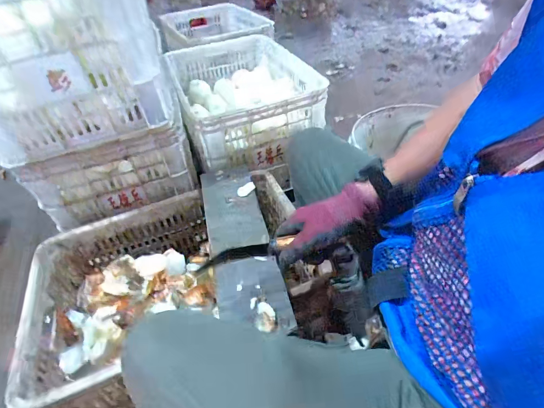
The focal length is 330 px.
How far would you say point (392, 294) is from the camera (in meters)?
0.397

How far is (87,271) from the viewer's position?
0.748 m

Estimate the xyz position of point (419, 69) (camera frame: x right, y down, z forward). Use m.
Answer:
(0.778, -0.709, 1.724)

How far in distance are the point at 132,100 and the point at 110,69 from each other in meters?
0.061

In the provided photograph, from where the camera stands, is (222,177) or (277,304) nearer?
(277,304)

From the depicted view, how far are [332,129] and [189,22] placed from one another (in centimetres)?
73.3

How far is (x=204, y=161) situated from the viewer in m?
0.772

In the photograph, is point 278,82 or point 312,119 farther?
point 278,82

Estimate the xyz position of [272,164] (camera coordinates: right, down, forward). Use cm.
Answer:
(0.2, -10.5, 85.7)

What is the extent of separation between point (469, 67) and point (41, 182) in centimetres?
205.6

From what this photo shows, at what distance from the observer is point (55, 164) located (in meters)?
0.633

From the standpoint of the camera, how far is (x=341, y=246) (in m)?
0.416

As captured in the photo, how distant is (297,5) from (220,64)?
1.513 metres

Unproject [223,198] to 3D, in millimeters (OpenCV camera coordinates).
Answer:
(-98, -11, 664)

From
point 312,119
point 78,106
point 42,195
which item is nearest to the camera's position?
point 78,106

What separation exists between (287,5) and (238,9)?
1083mm

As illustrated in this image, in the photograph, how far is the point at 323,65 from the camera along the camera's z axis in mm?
2148

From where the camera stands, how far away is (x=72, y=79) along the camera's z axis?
21.52 inches

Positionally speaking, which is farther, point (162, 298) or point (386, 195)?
point (162, 298)

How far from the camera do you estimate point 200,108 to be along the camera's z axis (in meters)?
0.966

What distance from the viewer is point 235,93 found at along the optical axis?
1066mm

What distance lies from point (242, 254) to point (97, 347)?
0.316 m

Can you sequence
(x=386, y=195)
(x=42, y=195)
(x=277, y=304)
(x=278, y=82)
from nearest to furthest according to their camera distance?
(x=386, y=195), (x=277, y=304), (x=42, y=195), (x=278, y=82)
